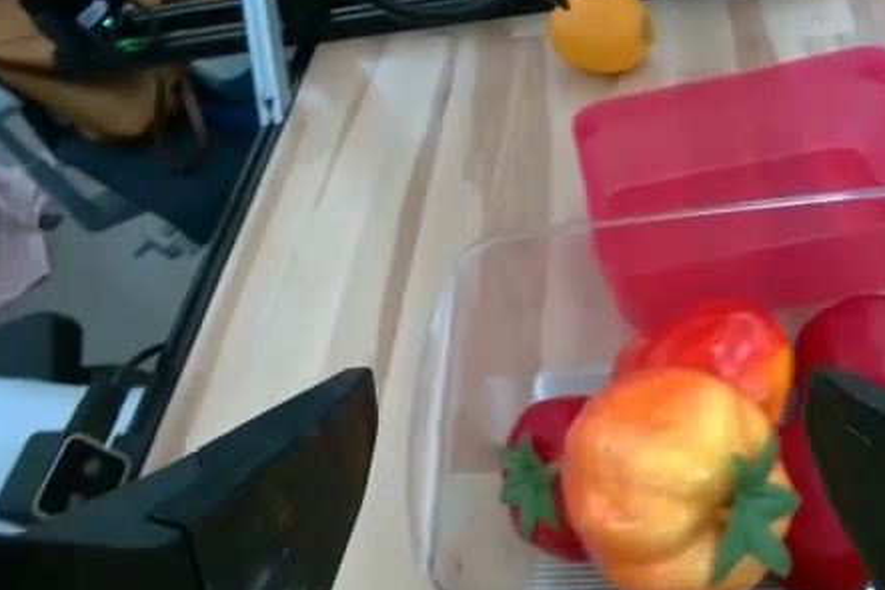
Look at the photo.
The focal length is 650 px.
What move in the gripper's own frame would carry the fingertips to the orange-red pepper at (669, 479) in m?
=> 0.031 right / 0.064 down / 0.065 forward
